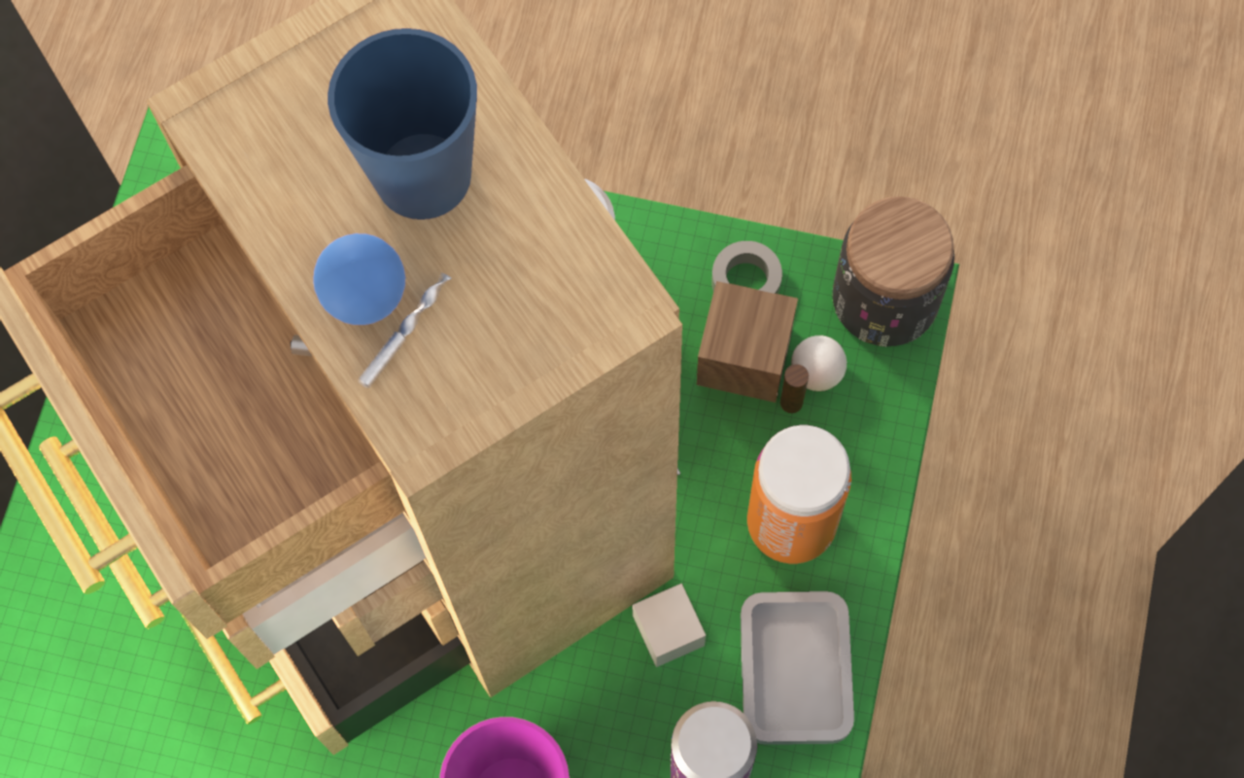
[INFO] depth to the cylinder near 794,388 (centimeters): 138
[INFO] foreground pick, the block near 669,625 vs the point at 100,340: point at 100,340
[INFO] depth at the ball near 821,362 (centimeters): 141
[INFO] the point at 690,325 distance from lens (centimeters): 146
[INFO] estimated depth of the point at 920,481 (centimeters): 207
